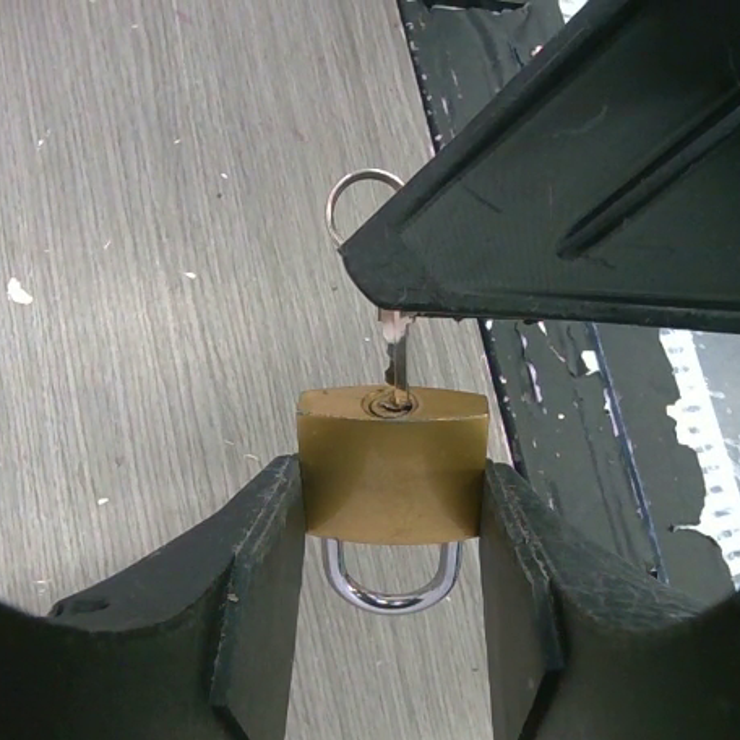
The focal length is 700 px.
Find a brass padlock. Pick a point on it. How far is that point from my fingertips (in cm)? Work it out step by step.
Where the fingertips would meet: pixel (385, 477), depth ~ 14.9 cm
Brass padlock: pixel (393, 458), depth ~ 13.3 cm
Ahead = object depth - fingertip depth = 13.3 - 14.9 = -1.6 cm
Right of the fingertips ~ 0.2 cm
Down from the fingertips ~ -0.6 cm
Total distance = sqrt(ahead**2 + right**2 + down**2) = sqrt((-1.6)**2 + 0.2**2 + (-0.6)**2) = 1.7 cm
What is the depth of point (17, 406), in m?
0.247
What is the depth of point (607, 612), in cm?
7.1
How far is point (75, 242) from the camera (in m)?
0.270
